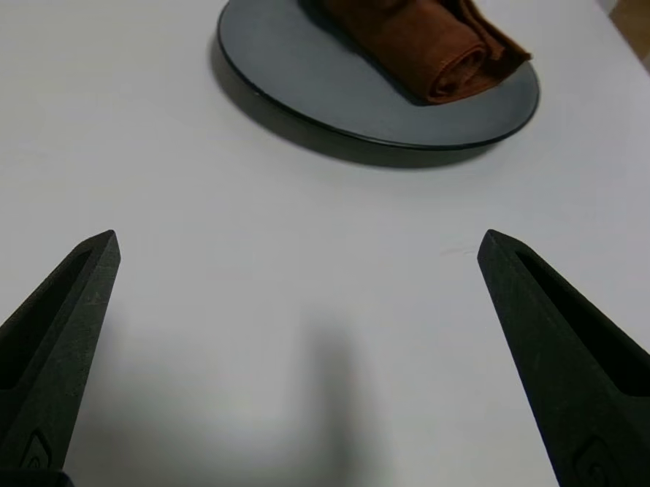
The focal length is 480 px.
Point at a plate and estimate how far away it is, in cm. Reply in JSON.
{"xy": [293, 55], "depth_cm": 34.9}
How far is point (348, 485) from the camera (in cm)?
17.5
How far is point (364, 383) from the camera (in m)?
0.202
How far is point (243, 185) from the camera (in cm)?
27.2
